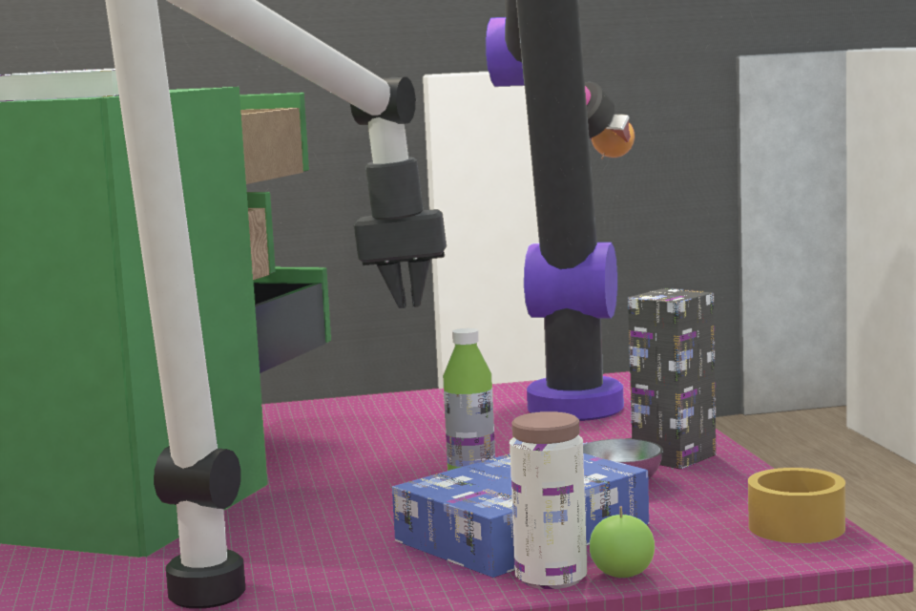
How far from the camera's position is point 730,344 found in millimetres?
4354

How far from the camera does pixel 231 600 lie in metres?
1.344

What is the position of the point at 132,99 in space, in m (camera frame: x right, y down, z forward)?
(-0.273, -0.172, 1.238)

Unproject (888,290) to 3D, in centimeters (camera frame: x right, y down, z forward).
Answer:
(113.1, -3.9, 387.6)

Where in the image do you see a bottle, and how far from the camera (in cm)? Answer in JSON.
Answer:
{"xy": [468, 403], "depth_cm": 167.6}

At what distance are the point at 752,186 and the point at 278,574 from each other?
3088 mm

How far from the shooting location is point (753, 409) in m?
4.379

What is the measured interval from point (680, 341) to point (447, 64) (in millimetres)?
2434

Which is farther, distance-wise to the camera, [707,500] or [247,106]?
[247,106]

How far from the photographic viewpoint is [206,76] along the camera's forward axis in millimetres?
3815

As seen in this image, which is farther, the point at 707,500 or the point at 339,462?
the point at 339,462

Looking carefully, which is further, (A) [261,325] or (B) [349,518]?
(A) [261,325]

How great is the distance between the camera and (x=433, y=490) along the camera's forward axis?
4.800ft

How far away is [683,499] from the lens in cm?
158.3

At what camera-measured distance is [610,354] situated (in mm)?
4252

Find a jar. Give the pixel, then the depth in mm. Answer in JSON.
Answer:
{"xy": [548, 500], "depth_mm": 1322}

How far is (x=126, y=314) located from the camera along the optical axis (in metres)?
1.441

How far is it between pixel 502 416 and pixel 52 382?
680mm

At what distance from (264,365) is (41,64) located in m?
2.225
